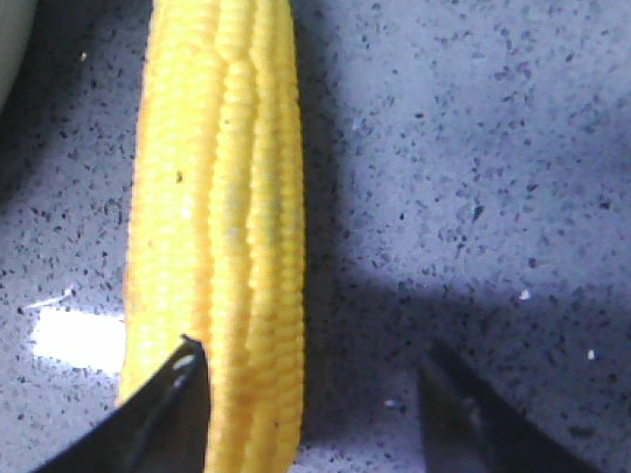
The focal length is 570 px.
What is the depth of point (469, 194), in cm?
17.0
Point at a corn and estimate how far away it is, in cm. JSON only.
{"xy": [214, 277], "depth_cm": 13.4}
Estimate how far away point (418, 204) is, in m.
0.172
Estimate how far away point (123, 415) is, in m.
0.084
